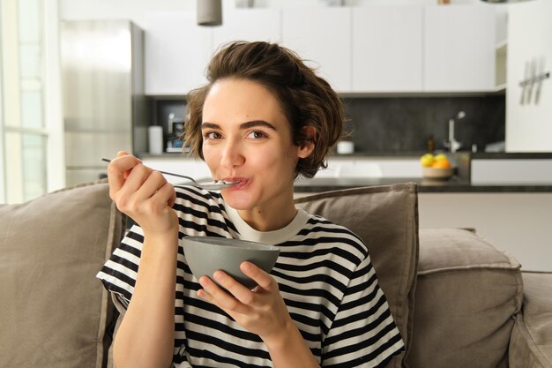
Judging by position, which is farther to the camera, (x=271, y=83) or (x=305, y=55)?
(x=305, y=55)

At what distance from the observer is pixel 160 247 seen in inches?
38.4

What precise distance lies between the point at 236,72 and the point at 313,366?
1.85ft

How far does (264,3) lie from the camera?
5758 mm

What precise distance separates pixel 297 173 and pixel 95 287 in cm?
52

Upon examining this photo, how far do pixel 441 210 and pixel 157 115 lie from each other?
12.1 feet

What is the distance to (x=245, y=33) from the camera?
17.9ft

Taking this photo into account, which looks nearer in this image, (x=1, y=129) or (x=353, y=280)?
(x=353, y=280)

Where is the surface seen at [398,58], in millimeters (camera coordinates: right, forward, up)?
(1135, 5387, 1163)

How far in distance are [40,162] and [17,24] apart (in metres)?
1.16

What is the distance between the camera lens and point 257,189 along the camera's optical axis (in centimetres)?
105

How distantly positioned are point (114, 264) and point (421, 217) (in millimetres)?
2280

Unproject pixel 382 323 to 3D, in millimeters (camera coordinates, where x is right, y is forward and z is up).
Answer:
(214, 1168, -281)

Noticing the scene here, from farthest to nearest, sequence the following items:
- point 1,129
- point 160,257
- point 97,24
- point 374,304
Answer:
point 97,24 > point 1,129 > point 374,304 > point 160,257

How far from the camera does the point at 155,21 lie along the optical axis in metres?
5.52

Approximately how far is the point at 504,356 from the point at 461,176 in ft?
7.27

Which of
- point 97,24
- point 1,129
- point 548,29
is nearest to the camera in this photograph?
point 1,129

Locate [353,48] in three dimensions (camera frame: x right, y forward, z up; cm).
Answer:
(72, 541, 126)

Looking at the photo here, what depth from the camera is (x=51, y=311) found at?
1.25m

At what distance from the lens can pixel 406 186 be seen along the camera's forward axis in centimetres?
137

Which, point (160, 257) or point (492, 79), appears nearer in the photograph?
point (160, 257)

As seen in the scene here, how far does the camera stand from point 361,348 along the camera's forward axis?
43.9 inches

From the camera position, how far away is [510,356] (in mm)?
1275
